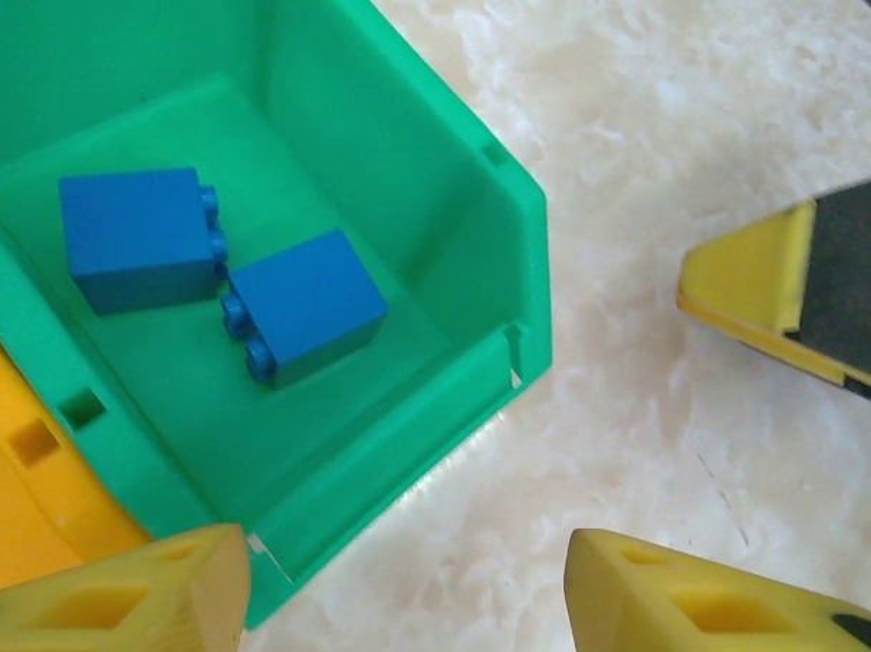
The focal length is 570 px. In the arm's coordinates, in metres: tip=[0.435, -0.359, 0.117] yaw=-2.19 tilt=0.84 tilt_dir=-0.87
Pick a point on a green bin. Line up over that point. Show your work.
Green bin: at (506, 244)
Where the gripper would land: (345, 556)
Error right in the picture ≈ 0.036 m
Error up in the picture ≈ 0.081 m
Picture right, in the arm's axes = (cos(yaw), sin(yaw)) = (cos(-2.19), sin(-2.19)) = (-0.580, -0.814)
Picture up, in the arm's axes = (-sin(yaw), cos(yaw)) = (0.814, -0.580)
Move = error right × picture right + error up × picture up = 0.036 × (-0.580, -0.814) + 0.081 × (0.814, -0.580) = (0.045, -0.076) m
Goal = tip + move = (0.435, -0.359) + (0.045, -0.076) = (0.480, -0.435) m
Distance to move = √(0.045² + (-0.076)²) = 0.088 m
Already lined up (within 0.02 m)? 0.088 ≥ 0.02, so no
